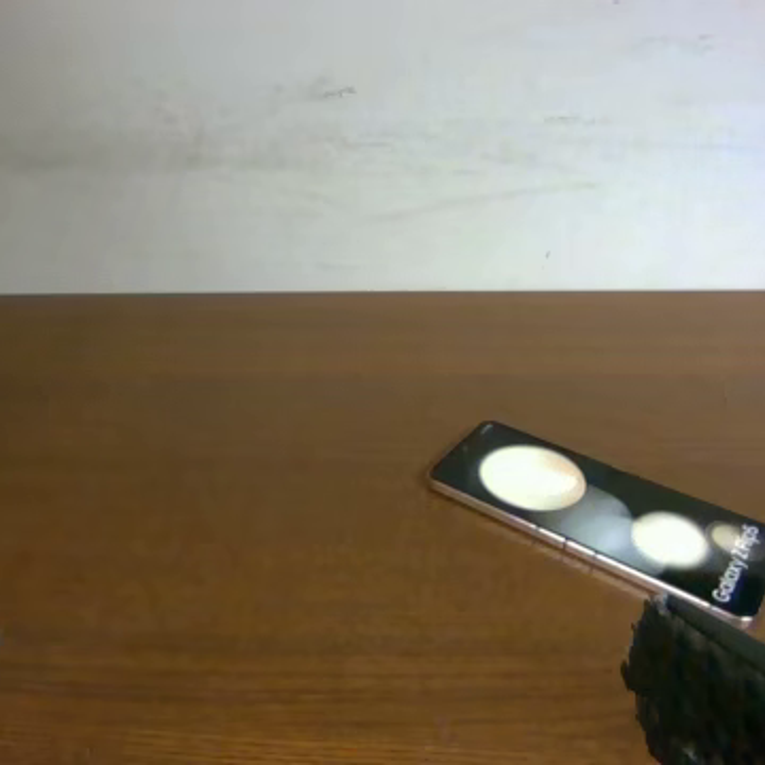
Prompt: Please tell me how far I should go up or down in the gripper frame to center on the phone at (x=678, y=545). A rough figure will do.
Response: down by 0.15 m

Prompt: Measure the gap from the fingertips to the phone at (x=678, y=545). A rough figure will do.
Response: 0.30 m

